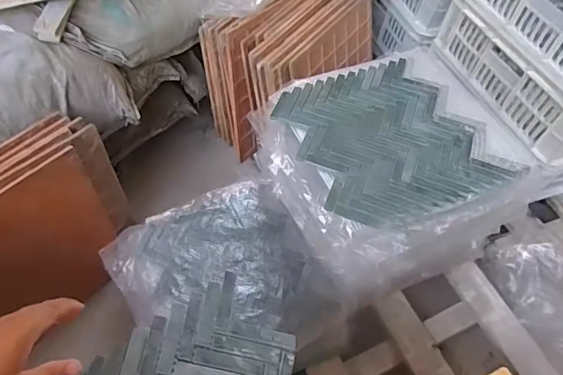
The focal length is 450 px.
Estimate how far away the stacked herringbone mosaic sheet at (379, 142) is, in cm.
70.5
